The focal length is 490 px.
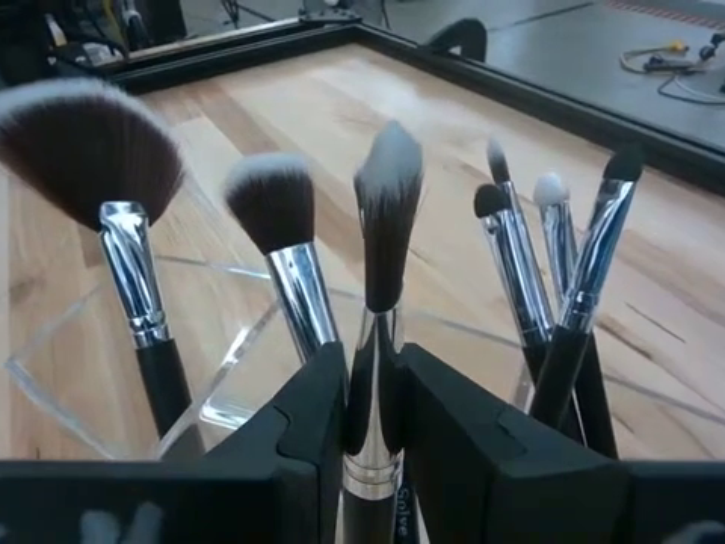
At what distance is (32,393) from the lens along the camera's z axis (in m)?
0.211

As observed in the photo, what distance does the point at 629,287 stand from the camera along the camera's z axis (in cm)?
25.6

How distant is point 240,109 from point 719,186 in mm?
377

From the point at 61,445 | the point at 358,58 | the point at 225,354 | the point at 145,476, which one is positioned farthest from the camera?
the point at 358,58

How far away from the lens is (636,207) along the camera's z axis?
12.23 inches

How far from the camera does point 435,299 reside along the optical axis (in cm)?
25.3

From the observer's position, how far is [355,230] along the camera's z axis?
0.302 meters

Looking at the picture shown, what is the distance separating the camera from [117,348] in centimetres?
23.2

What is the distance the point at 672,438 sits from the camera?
192 millimetres

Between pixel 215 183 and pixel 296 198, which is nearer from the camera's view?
pixel 296 198

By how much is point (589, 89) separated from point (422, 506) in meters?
2.931

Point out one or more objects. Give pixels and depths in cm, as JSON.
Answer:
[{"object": "brush", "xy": [384, 259], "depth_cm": 8.6}]

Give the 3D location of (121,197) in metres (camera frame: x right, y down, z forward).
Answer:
(-0.074, -0.023, 0.145)

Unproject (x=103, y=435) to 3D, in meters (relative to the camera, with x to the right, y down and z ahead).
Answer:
(-0.108, 0.068, 0.195)

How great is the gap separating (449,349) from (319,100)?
322 mm

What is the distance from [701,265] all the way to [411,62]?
36.3 cm

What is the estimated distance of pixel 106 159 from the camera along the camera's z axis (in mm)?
141

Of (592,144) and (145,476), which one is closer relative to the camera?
(145,476)
